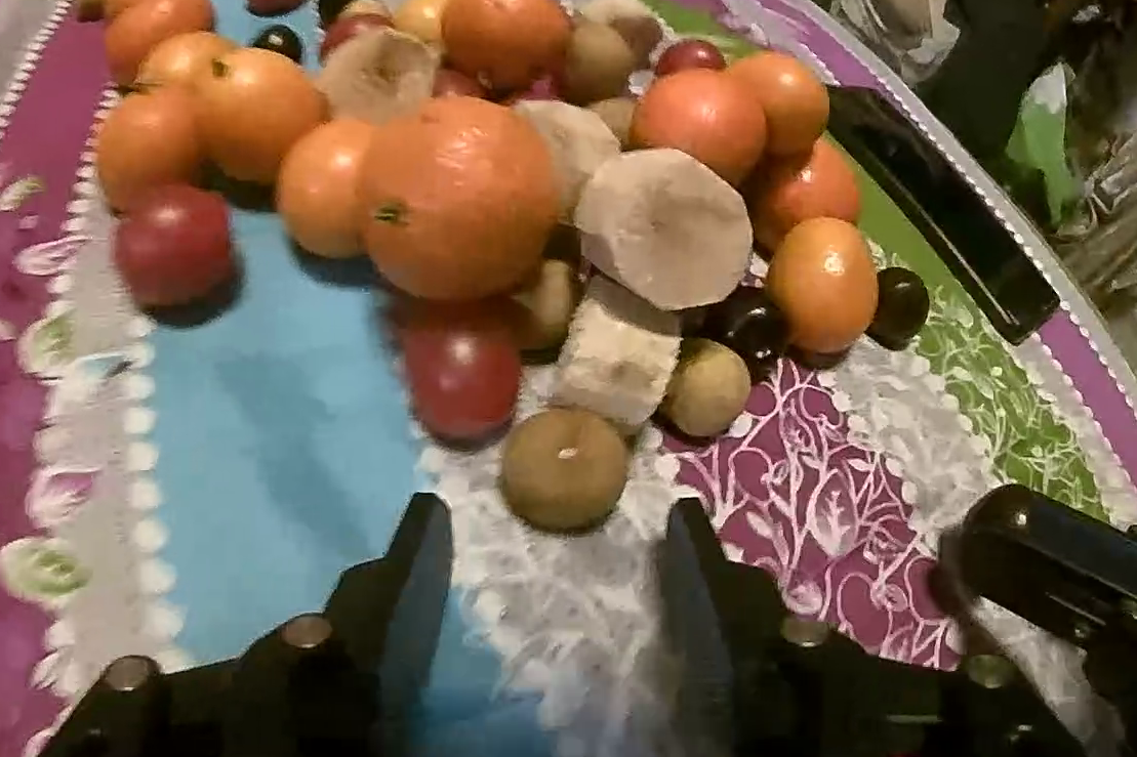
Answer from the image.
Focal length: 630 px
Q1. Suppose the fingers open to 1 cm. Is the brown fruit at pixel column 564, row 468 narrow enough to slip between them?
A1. nope

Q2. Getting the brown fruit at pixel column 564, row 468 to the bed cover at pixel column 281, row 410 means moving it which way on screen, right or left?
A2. left

